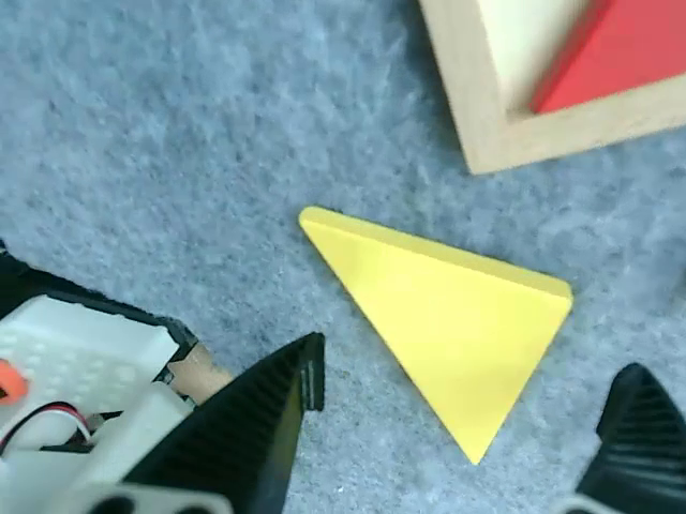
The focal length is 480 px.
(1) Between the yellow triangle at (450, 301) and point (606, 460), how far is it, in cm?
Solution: about 5.2cm
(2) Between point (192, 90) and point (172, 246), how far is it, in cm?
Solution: about 4.9cm
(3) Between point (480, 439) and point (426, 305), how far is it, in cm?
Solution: about 5.2cm
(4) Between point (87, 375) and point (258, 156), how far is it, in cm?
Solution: about 9.8cm
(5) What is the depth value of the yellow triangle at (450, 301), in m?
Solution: about 0.126m
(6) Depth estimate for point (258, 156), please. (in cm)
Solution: about 12.3cm
